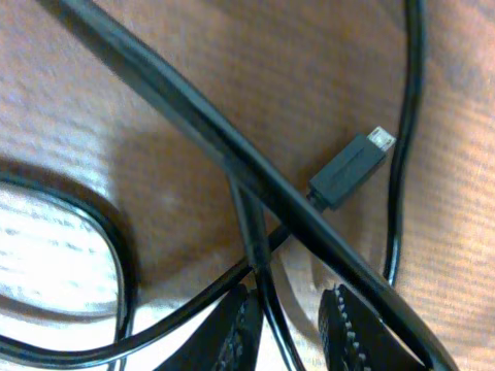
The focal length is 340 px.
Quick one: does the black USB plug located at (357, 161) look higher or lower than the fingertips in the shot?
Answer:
Higher
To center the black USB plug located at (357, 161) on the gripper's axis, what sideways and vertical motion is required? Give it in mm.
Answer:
Right: 20 millimeters, up: 37 millimeters
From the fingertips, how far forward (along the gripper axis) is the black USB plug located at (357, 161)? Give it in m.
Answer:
0.018 meters
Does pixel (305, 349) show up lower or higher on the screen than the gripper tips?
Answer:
Lower
